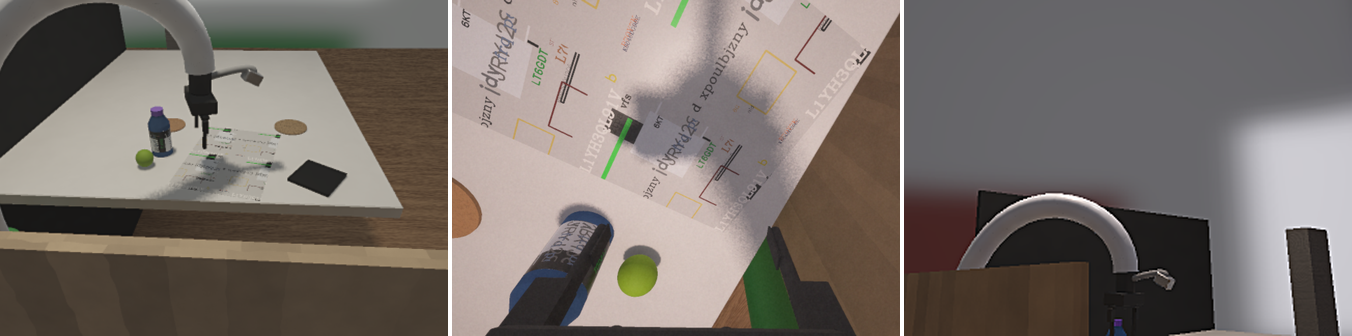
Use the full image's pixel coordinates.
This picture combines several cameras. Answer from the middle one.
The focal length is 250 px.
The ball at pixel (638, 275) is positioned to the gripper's left.
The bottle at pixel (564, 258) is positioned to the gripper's left.
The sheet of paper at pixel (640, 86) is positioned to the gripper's left.
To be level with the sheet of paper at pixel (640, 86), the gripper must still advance 8.6 cm.
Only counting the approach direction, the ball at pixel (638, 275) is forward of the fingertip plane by 6.2 cm.
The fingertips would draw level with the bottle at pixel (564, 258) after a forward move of 3.2 cm.
